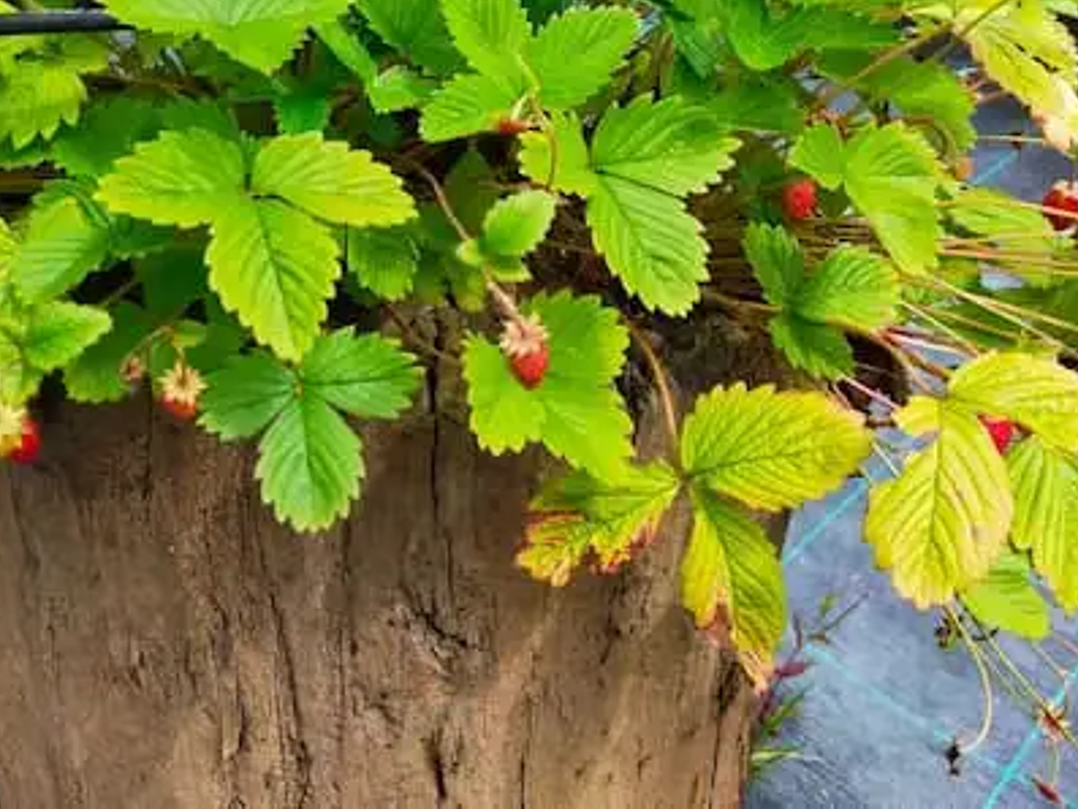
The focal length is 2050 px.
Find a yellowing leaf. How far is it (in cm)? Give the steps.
Location: (940, 506)
Endpoints: (921, 606), (959, 403)
Apparent span = sqrt((959 - 921)^2 + (606 - 403)^2) = 207 px
True span: about 5.8 cm
Depth = focal length * true span / apparent span = 2050 * 5.8 / 207 = 57.4 cm
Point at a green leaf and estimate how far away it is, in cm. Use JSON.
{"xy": [229, 9], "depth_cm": 58.8}
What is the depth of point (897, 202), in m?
0.608
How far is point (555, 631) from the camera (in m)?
0.648
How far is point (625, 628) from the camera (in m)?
0.653
